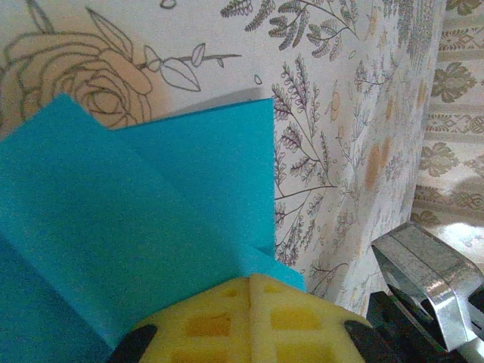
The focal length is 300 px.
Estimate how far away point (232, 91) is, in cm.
8.1
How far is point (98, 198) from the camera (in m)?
0.055
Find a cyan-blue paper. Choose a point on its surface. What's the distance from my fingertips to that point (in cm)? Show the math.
Where the fingertips would meet: pixel (250, 289), depth ~ 9.4 cm
Cyan-blue paper: pixel (123, 247), depth ~ 6.0 cm
Ahead = object depth - fingertip depth = 6.0 - 9.4 = -3.4 cm
Right of the fingertips ~ -2.7 cm
Down from the fingertips ~ -2.1 cm
Straight-line distance = sqrt(ahead**2 + right**2 + down**2) = sqrt((-3.4)**2 + (-2.7)**2 + (-2.1)**2) = 4.8 cm
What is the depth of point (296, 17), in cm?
10.2
